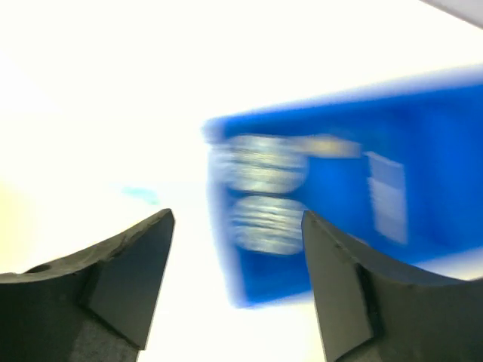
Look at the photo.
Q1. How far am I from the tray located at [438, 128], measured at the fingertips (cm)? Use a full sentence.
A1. Right now, the tray located at [438, 128] is 36.2 cm from the gripper tips.

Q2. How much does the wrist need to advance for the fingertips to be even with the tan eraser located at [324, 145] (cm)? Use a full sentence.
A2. Moving straight along its axis, the tool tip reaches the level of the tan eraser located at [324, 145] after 19.0 cm.

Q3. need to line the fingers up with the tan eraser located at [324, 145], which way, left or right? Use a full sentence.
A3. From the hand's current position, the tan eraser located at [324, 145] is to the right.

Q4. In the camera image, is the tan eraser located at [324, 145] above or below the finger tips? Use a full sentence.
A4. The tan eraser located at [324, 145] appears above the finger tips in the camera image.

